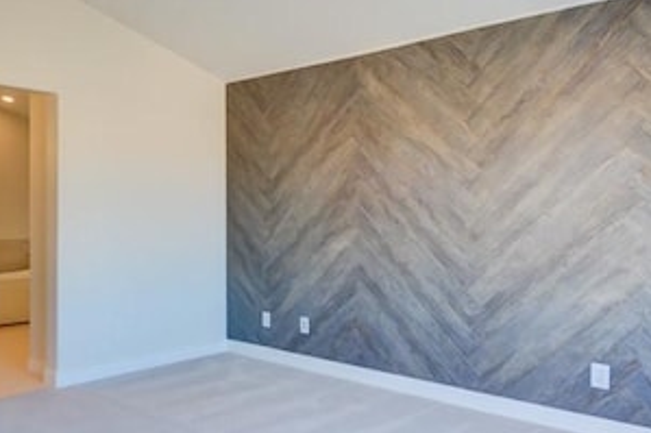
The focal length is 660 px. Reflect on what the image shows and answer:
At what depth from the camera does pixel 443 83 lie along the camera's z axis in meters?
4.61

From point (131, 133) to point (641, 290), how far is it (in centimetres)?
350

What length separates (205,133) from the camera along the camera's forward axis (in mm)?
5669

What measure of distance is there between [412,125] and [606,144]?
46.9 inches

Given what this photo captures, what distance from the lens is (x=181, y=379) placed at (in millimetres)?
4841

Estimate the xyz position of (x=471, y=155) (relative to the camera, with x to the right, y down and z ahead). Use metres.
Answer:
(0.89, -0.40, 4.50)

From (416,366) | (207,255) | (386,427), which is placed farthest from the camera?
(207,255)

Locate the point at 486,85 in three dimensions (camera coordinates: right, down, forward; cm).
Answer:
(97, -84, 443)

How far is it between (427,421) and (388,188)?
1574 millimetres

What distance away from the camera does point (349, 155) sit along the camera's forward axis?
5063 millimetres

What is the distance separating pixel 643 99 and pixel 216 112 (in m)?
3.23

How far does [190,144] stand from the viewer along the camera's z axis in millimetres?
5516

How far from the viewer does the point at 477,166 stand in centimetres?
448

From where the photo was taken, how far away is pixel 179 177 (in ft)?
17.8

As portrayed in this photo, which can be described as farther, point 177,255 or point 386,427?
point 177,255

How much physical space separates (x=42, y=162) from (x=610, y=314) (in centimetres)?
382

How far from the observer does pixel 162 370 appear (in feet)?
16.6

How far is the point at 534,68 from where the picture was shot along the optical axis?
426 centimetres

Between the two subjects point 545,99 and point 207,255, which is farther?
point 207,255

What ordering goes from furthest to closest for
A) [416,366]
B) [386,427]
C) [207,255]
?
[207,255] → [416,366] → [386,427]

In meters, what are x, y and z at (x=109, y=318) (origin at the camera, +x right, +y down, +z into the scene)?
(-1.66, 0.79, 4.85)

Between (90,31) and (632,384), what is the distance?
414 cm

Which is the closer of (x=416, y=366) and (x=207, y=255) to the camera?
(x=416, y=366)
